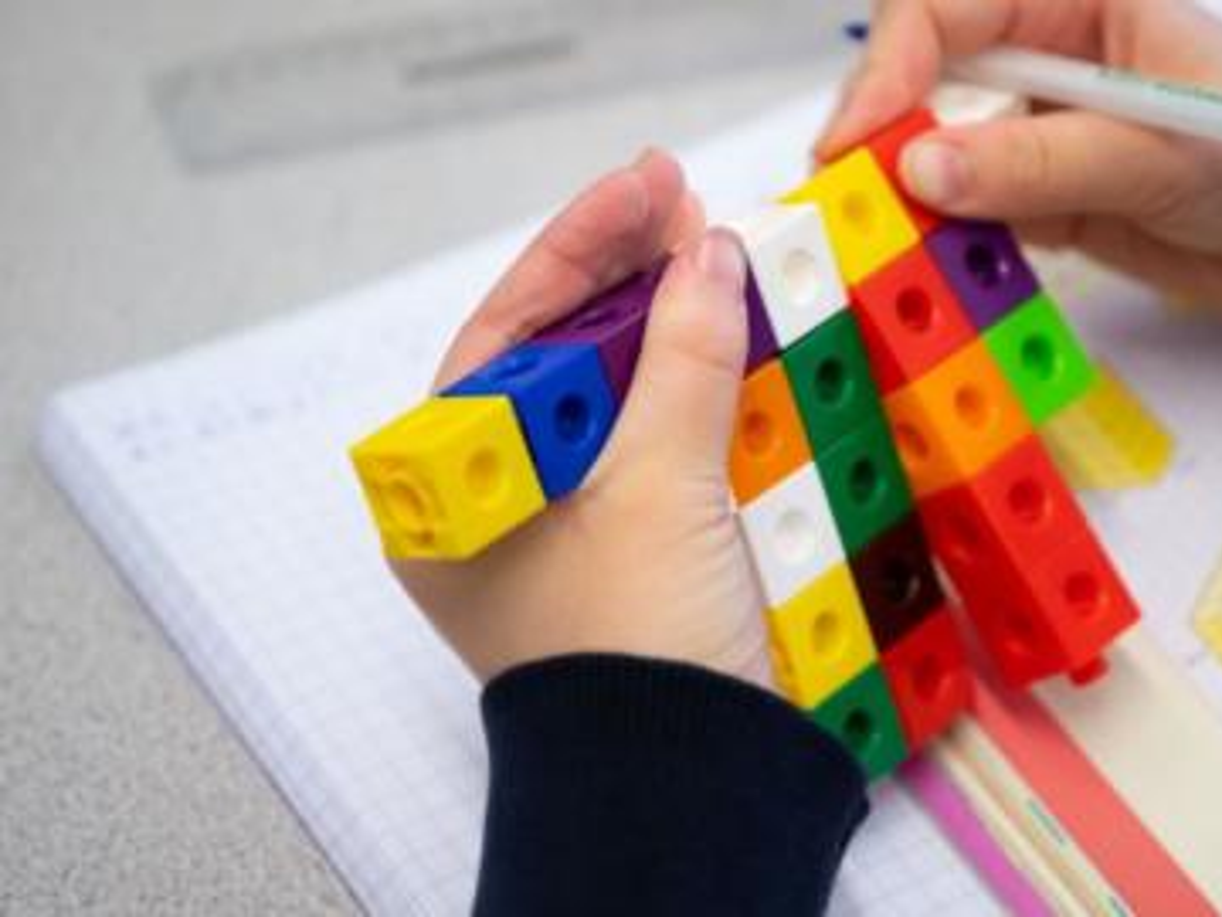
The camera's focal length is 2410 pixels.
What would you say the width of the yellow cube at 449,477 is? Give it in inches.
0.9 in

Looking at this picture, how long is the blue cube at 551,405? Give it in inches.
0.9 in

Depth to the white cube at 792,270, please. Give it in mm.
412 mm

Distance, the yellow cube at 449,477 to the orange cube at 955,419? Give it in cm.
10.2 cm

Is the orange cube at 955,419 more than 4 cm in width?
no

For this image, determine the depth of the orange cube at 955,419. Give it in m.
0.423 m

